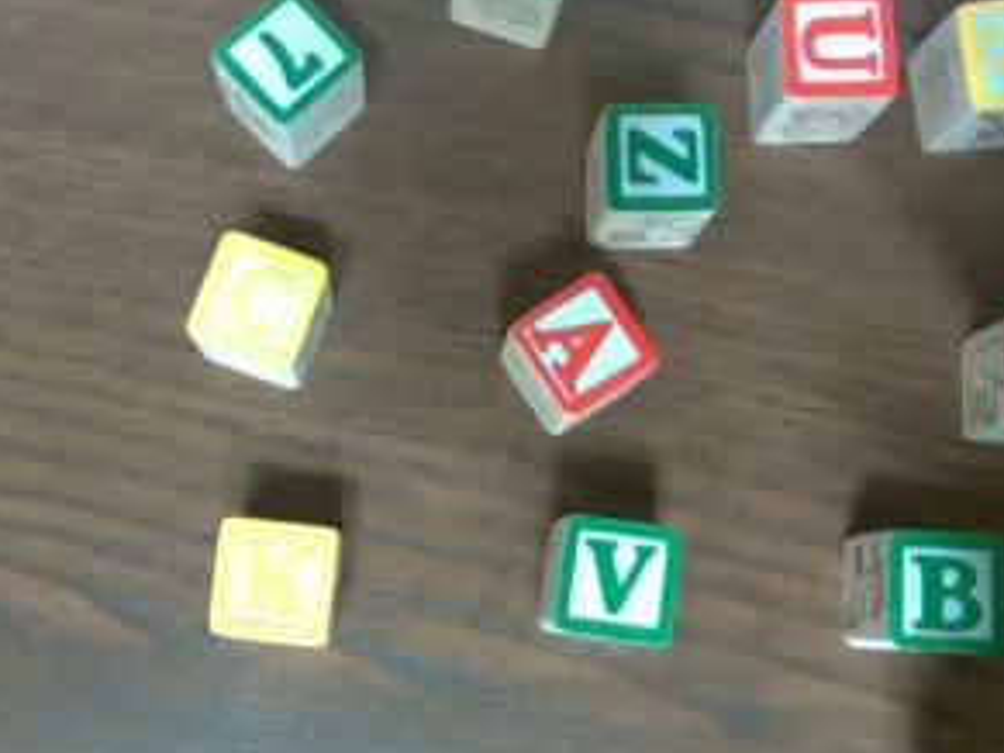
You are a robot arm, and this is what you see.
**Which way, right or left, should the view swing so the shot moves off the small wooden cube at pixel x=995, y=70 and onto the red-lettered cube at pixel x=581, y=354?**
Left.

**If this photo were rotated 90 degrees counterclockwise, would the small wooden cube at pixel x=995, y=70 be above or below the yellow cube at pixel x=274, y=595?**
Above.

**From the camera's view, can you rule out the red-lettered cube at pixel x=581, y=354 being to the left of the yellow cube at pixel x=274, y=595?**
Yes.

